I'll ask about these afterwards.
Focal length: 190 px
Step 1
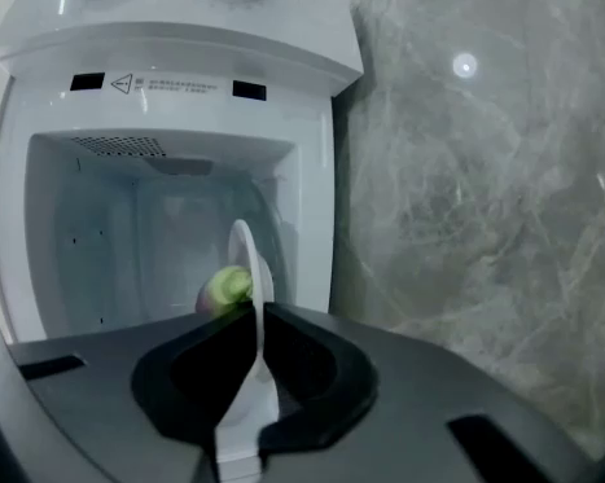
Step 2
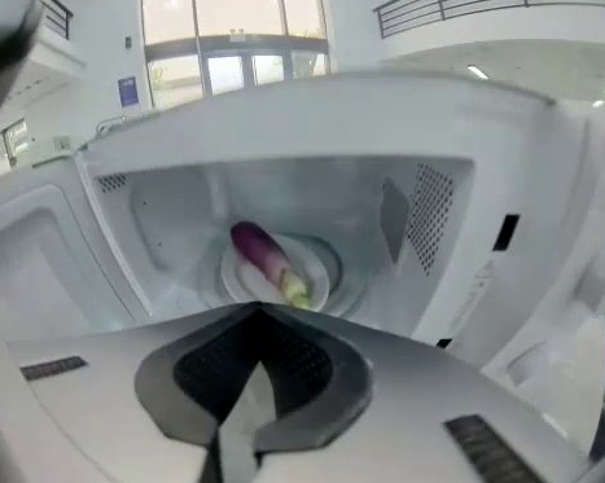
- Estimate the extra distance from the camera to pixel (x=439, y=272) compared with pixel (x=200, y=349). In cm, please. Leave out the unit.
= 6.1
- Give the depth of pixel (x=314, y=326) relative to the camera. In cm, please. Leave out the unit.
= 8.5
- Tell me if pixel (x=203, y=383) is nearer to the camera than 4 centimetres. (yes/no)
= No
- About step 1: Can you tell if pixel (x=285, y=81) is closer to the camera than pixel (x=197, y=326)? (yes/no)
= No
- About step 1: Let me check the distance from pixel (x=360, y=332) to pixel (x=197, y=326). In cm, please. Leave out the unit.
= 6.6
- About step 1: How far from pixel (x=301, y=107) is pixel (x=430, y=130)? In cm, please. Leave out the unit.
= 8.7
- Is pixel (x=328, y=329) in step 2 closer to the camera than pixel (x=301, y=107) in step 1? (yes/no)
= Yes
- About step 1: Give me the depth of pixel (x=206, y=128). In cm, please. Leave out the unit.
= 9.6
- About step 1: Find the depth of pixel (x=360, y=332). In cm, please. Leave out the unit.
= 7.8
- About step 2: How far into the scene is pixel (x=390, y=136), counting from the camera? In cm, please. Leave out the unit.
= 7.4
